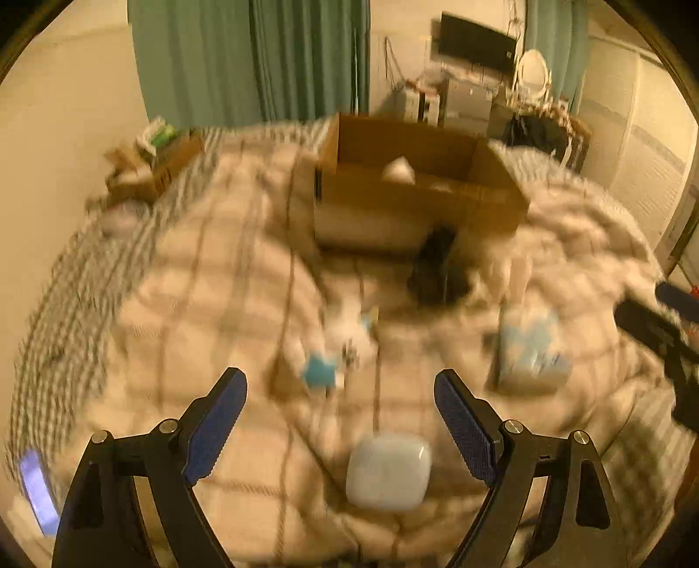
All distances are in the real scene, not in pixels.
point x=363, y=504 distance from point x=361, y=424 = 2.3 in.
point x=215, y=124 z distance from camera = 43.4 in.
lens-to-point x=458, y=371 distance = 6.8 in.
range offset point x=356, y=384 behind point x=363, y=504 = 3.0 in.
point x=361, y=424 camera depth = 6.6 in.
point x=353, y=105 depth value = 74.1 in.
